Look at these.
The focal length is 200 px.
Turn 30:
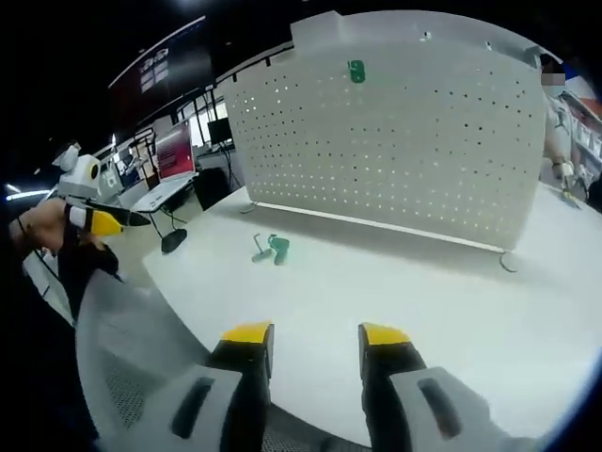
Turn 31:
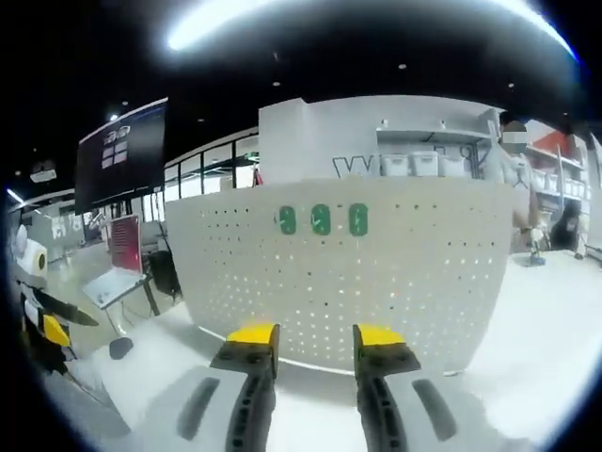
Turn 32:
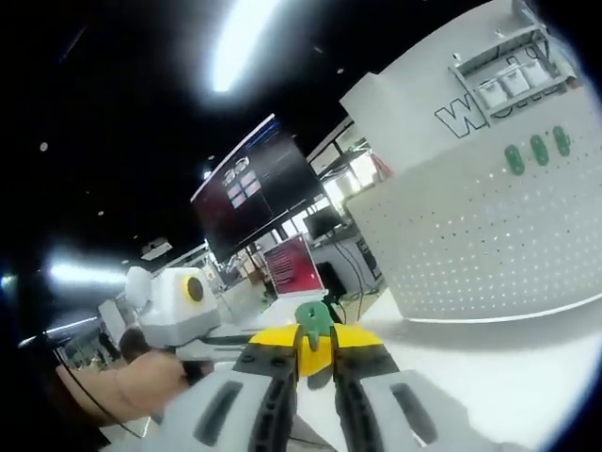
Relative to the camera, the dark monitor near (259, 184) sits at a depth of 68.6 centimetres.
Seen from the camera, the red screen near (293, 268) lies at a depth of 81.9 centimetres.
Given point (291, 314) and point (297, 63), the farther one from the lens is point (297, 63).
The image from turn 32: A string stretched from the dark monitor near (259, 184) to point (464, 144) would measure 63.4 centimetres.
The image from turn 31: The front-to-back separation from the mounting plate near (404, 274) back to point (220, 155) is 374.1 centimetres.
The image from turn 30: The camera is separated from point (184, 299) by 31.2 centimetres.
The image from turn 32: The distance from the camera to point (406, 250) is 39.2 centimetres.
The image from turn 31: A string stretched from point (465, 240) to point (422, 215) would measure 7.7 centimetres.
